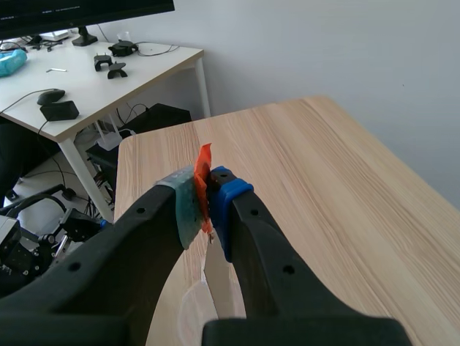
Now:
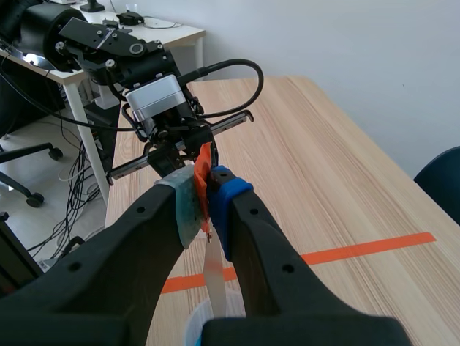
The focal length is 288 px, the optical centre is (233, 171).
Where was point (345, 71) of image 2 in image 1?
[367, 78]
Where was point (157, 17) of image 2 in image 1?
[151, 41]
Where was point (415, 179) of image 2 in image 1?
out of view
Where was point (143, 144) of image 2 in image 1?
hidden
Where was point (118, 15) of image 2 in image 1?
[110, 48]
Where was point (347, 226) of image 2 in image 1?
[412, 323]
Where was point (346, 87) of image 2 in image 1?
[369, 96]
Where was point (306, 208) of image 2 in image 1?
[353, 298]
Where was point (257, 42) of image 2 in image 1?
[262, 56]
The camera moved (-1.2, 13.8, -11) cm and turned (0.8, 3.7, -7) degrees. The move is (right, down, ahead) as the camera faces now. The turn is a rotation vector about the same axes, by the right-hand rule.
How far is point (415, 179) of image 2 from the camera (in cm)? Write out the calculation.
Match in image 1: out of view, so can't triangulate
Depth ~ 66.1 cm
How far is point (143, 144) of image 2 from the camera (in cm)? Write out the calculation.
Match in image 1: hidden, so can't triangulate
Depth ~ 65.9 cm
